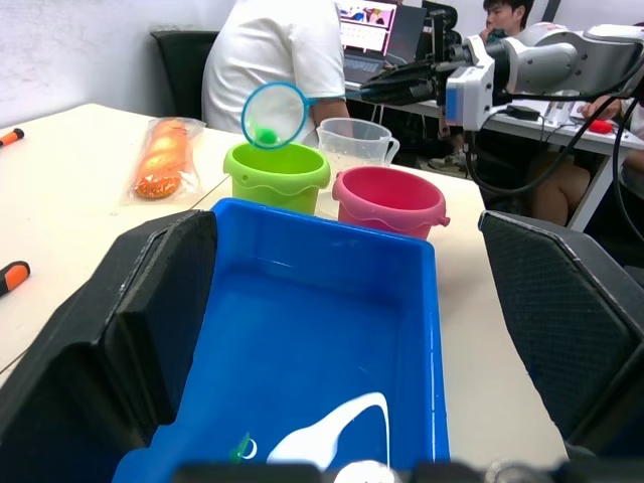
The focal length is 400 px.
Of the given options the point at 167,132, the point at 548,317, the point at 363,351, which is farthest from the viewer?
the point at 167,132

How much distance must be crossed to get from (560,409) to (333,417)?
0.215m

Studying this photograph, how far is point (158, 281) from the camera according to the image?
63 mm

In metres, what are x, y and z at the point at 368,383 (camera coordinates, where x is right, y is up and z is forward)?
(0.036, -0.106, 0.290)

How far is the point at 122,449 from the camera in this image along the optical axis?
6.5 centimetres

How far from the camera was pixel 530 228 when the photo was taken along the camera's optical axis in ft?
0.252

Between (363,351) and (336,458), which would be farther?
(363,351)

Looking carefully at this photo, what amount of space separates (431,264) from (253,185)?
185mm

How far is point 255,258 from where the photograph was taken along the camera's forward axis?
37.3 cm

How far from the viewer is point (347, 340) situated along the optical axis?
1.064 feet

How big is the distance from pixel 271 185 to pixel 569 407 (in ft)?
1.117

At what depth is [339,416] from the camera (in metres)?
0.264

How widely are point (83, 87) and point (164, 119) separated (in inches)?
8.80

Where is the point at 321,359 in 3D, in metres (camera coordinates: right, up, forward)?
(0.002, -0.092, 0.305)

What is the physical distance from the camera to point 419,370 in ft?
0.789

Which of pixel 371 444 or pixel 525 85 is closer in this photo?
pixel 371 444

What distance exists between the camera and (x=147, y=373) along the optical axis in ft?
0.209
